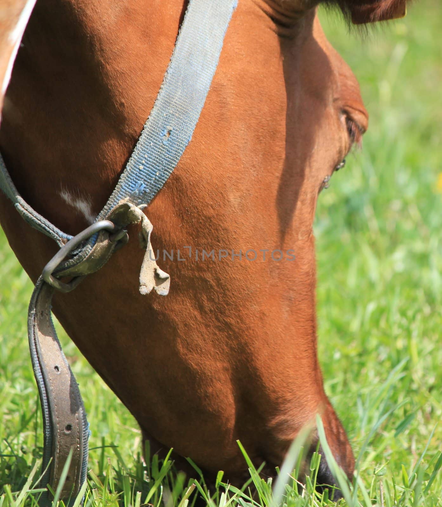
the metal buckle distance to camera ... 723 mm
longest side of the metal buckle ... 64 mm
